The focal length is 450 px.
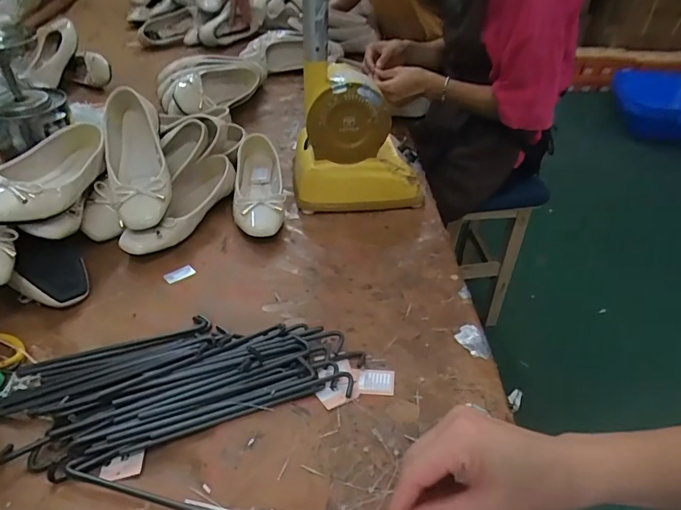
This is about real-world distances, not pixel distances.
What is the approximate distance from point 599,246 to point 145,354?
1786 mm

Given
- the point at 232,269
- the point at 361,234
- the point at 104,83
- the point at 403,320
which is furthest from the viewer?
the point at 104,83

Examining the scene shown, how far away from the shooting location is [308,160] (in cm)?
74.0

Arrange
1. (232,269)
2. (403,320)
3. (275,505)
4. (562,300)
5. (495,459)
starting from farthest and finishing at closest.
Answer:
1. (562,300)
2. (232,269)
3. (403,320)
4. (275,505)
5. (495,459)

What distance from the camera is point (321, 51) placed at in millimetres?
603

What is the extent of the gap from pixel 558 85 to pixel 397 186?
1.325ft

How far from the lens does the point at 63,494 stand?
39.6cm

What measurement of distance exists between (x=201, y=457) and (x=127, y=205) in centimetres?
36.7

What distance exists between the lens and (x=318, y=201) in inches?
29.38

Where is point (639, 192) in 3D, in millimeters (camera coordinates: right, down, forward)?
(1192, -250, 1812)

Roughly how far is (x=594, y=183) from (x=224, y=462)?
1.799m

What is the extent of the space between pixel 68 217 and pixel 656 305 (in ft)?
6.516

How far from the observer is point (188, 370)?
1.599ft

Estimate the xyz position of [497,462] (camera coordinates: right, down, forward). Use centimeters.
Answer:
(9.9, 13.1, 28.6)

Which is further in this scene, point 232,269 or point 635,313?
point 635,313

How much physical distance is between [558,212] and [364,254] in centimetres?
134.0

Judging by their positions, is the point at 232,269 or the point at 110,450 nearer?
the point at 110,450

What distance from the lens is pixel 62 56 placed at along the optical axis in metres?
1.085

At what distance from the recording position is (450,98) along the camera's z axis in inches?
34.97

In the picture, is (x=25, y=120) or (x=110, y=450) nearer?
(x=110, y=450)

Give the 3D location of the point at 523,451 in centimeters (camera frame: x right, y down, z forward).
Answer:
(11.7, 12.6, 29.1)

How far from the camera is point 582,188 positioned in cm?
174.9

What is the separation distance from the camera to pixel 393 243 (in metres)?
0.715
